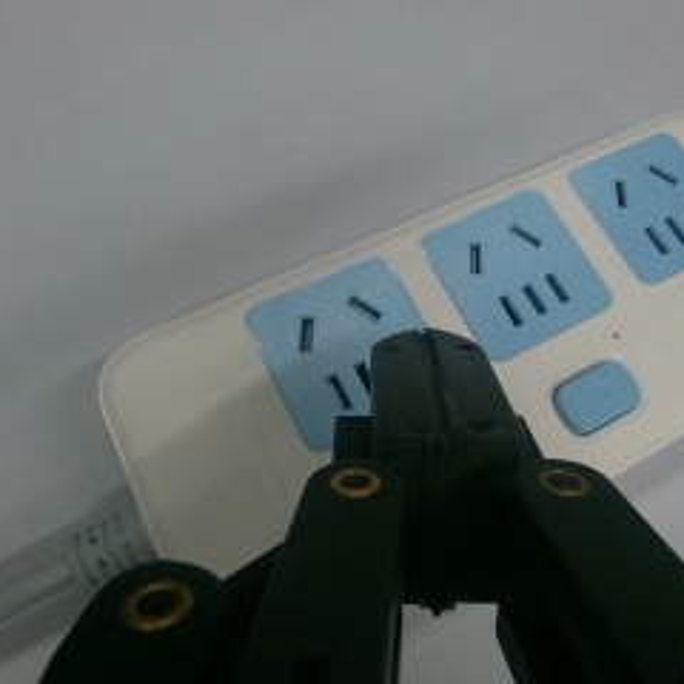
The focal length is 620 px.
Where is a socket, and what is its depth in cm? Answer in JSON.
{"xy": [517, 275], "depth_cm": 13.9}
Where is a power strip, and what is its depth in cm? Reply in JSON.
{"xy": [628, 269], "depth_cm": 14.2}
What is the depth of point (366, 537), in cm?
6.3
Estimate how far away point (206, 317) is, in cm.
13.0
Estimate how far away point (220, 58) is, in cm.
19.1
